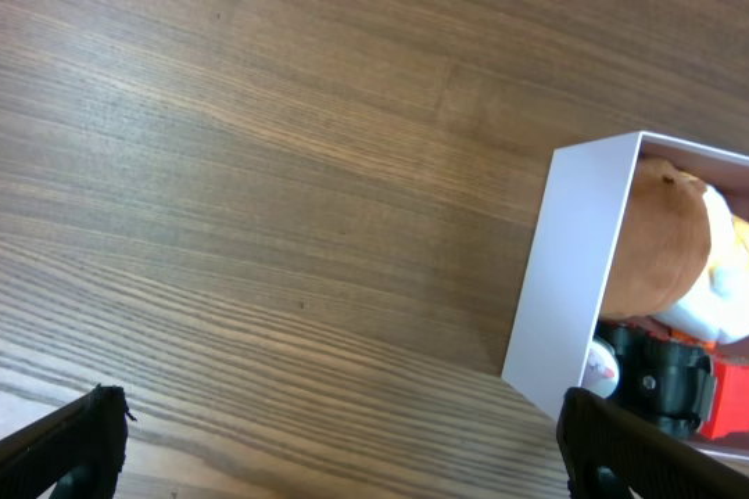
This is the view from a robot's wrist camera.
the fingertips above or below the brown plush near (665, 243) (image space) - Below
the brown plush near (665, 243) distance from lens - 28.0 centimetres
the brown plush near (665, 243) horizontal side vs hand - Right
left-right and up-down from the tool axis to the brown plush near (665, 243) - Right: 20.0 centimetres and down: 4.7 centimetres
